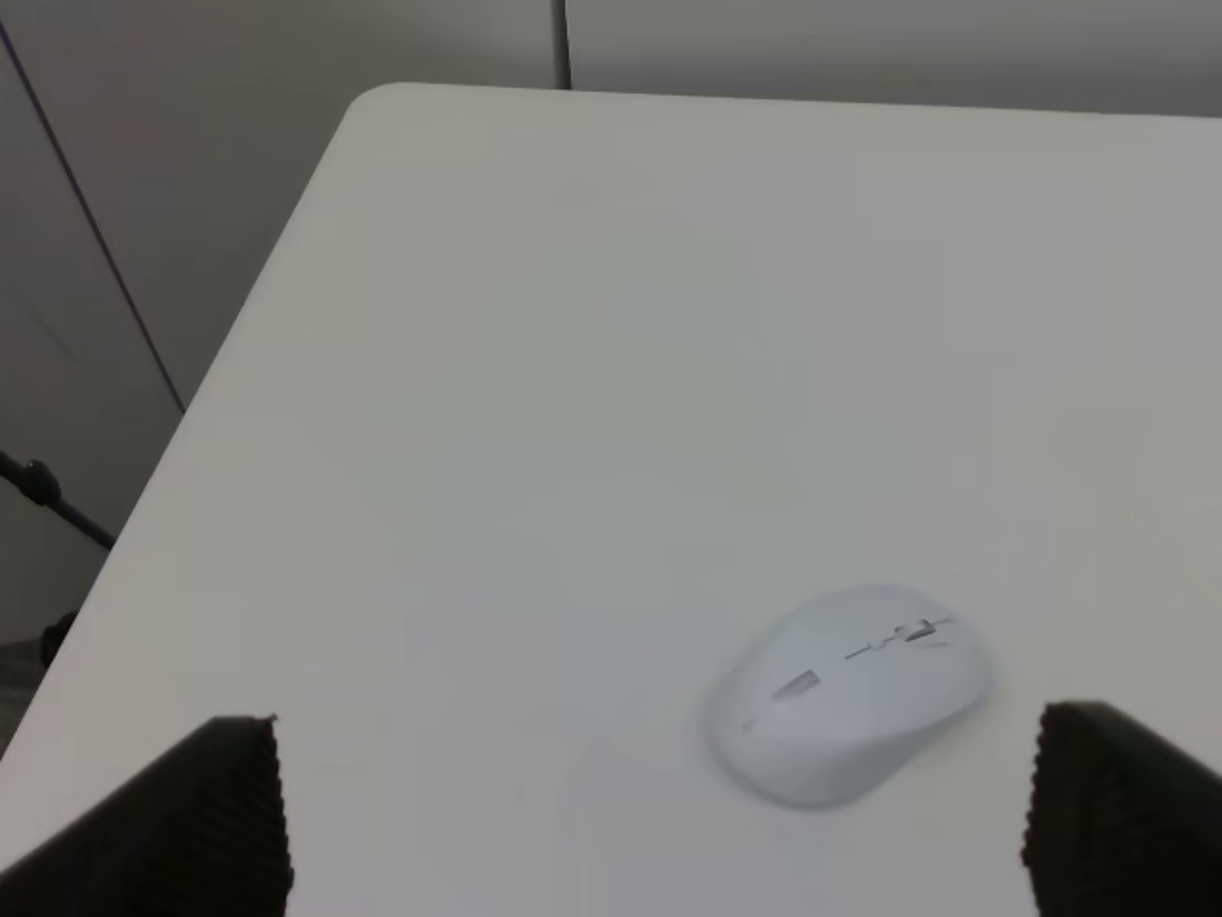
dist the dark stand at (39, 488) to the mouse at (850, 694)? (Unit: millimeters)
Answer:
684 mm.
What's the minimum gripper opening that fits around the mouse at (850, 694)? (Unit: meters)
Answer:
0.065 m.
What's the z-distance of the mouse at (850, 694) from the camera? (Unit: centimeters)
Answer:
39.8 cm.
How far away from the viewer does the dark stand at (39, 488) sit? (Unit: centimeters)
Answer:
86.0 cm.
